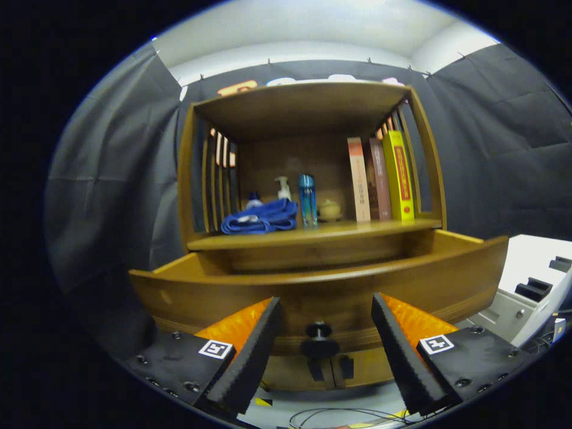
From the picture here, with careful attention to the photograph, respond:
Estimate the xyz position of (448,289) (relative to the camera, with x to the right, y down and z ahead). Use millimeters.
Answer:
(190, 104, 155)

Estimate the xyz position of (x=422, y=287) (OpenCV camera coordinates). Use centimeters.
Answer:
(14.5, 9.2, 16.0)

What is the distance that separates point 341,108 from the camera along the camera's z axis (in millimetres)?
507

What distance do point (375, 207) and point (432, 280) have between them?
42.5cm

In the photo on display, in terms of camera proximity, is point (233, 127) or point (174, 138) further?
point (174, 138)

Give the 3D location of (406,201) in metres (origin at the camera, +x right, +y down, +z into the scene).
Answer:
(0.318, -0.045, 0.448)

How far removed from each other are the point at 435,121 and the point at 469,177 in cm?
56.1

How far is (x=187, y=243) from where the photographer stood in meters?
0.405

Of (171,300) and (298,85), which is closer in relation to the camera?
(171,300)

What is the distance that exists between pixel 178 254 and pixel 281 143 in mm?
897

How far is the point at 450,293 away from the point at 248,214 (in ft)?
1.592

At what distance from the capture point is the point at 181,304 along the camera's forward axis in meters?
0.206

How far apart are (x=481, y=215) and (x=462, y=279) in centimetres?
125.1

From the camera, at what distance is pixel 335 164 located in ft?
2.383

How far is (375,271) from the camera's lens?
0.545ft

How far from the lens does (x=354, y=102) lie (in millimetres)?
459

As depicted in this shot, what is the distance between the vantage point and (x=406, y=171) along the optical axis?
448mm

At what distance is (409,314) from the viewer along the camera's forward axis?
0.302 feet

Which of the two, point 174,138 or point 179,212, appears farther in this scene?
point 174,138

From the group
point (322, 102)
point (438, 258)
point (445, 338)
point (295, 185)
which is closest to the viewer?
point (445, 338)

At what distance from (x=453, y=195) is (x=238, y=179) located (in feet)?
4.272

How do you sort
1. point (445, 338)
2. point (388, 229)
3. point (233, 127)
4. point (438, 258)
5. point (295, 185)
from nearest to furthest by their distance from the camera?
point (445, 338), point (438, 258), point (388, 229), point (233, 127), point (295, 185)

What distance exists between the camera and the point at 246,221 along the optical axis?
49.2 cm
